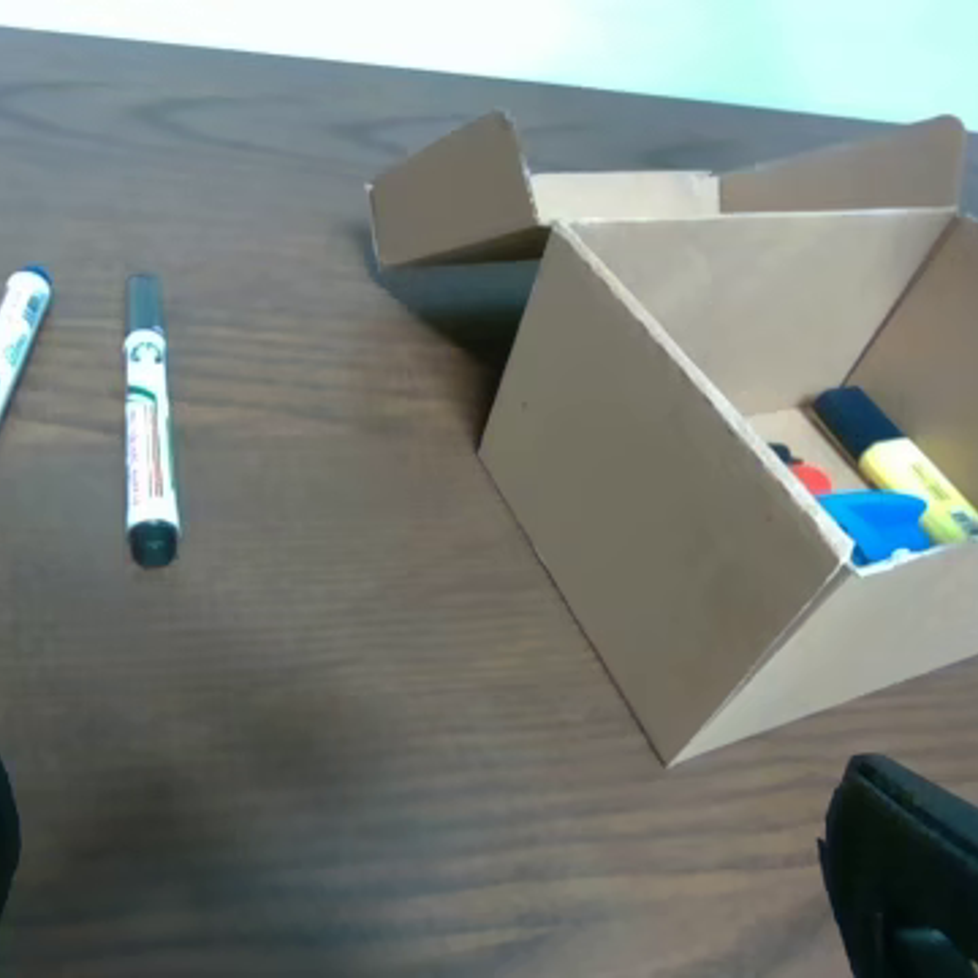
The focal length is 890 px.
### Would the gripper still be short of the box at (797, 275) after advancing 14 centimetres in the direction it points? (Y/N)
Y

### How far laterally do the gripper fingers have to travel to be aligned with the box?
Right: 14.3 centimetres

